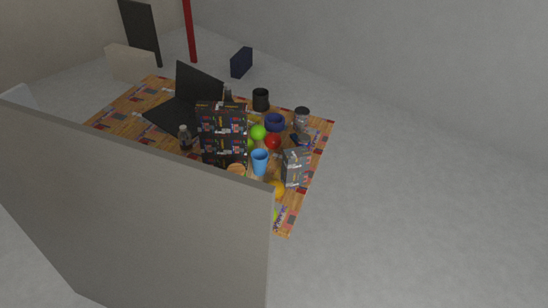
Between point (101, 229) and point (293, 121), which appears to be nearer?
point (101, 229)

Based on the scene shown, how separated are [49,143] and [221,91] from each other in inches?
32.23

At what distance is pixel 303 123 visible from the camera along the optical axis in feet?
5.102

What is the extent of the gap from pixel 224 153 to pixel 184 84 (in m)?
0.563

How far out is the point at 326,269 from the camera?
2039 millimetres

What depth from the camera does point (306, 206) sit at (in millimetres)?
2395

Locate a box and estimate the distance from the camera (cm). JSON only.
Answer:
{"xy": [295, 167], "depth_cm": 125.2}

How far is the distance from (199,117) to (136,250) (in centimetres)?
50.5

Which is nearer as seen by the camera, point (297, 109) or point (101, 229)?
point (101, 229)

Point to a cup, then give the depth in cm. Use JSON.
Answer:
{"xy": [259, 164], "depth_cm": 131.1}

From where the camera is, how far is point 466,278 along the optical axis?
2.038 metres

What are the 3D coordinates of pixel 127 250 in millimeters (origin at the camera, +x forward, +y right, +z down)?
(1126, -505, 332)

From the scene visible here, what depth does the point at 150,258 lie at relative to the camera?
1097 mm

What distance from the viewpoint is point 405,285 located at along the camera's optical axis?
1.987m

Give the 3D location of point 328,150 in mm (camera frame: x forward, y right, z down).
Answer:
(2858, 479, -35)

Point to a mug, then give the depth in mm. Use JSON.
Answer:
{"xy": [260, 101], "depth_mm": 1651}

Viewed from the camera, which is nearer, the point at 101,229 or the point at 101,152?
the point at 101,152

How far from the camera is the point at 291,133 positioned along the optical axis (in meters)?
1.587

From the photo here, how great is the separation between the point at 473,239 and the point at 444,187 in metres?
0.471

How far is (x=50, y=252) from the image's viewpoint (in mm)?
1509
